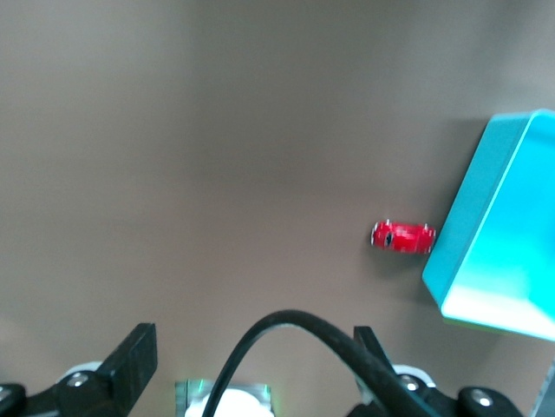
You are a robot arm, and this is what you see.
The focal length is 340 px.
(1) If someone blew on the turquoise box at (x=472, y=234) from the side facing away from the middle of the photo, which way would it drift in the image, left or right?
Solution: left
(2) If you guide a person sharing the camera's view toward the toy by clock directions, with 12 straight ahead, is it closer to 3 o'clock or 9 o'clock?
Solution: 3 o'clock
